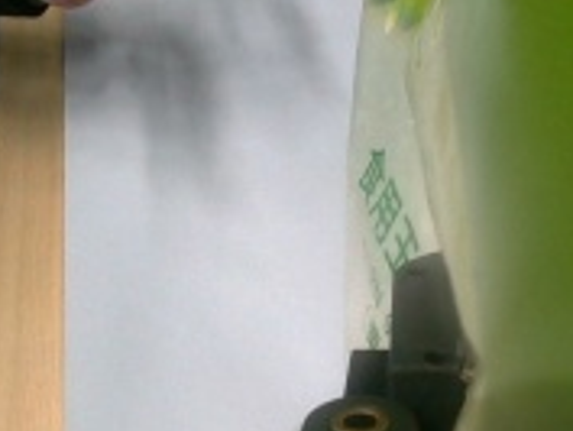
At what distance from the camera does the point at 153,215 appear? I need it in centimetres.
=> 42.4 cm
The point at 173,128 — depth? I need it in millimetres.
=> 473 mm
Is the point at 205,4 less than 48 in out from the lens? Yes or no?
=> yes
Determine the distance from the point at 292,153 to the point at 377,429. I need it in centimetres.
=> 36.9 cm
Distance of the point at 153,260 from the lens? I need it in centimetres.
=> 40.2 cm
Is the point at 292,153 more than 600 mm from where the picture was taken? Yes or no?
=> no
